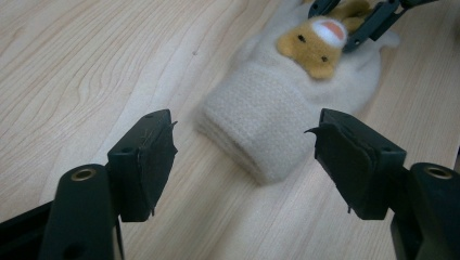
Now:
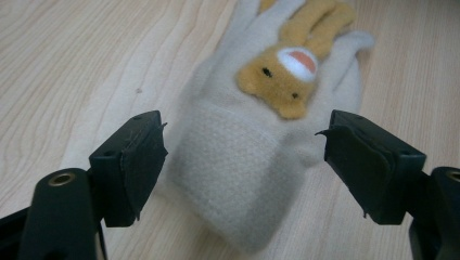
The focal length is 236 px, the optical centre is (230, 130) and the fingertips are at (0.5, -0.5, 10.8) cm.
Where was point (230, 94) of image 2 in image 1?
[271, 57]
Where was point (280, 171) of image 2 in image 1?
[303, 122]
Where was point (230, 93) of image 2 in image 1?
[271, 56]
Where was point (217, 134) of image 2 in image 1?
[259, 86]
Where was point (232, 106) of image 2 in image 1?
[273, 67]
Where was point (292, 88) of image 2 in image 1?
[321, 51]
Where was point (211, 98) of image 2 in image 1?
[256, 60]
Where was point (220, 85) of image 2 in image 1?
[264, 50]
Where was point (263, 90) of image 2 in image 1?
[298, 54]
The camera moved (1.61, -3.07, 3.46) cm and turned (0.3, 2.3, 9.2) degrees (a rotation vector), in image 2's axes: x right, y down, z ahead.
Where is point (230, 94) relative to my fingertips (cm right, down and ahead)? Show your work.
In image 1: (271, 57)
Lens distortion: small
Corrected for the turn = (271, 57) rotated by (-0.3, -2.3, -9.2) degrees = (249, 54)
Disparity in y = 54 - 94 = -40 px
Pixels from centre = 54 - 130 = -76 px
Depth = (focal length × move down - pixels from centre × move ahead) / disparity = (236 × (-3.07) - (-76) × 3.46) / (-40) = (-724.52 - (-262.96)) / (-40) = -461.56 / (-40) = 11.5 cm
Right of the camera = (x - centre x) × depth / focal length = (230 - 230) × 11.5 / 236 = 0.0 cm
Down from the camera = (y - centre y) × depth / focal length = (94 - 130) × 11.5 / 236 = -1.8 cm
From the fingertips = (right, down, depth) - fingertips = (0.0, -1.8, 11.5) - (0.5, -0.5, 10.8) = (-0.5, -1.3, 0.7) cm
Between the fingers? maybe
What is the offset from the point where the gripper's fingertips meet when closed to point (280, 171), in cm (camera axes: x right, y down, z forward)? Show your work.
In image 1: (303, 122)
Lens distortion: small
Corrected for the turn = (303, 122) rotated by (-0.3, -2.3, -9.2) degrees = (291, 113)
Disparity in y = 113 - 171 = -58 px
Pixels from centre = 113 - 130 = -17 px
Depth = (focal length × move down - pixels from centre × move ahead) / disparity = (236 × (-3.07) - (-17) × 3.46) / (-58) = (-724.52 - (-58.82)) / (-58) = -665.7 / (-58) = 11.5 cm
Right of the camera = (x - centre x) × depth / focal length = (280 - 230) × 11.5 / 236 = 2.4 cm
Down from the camera = (y - centre y) × depth / focal length = (171 - 130) × 11.5 / 236 = 2.0 cm
From the fingertips = (right, down, depth) - fingertips = (2.4, 2.0, 11.5) - (0.5, -0.5, 10.8) = (1.9, 2.5, 0.7) cm
Between the fingers? no
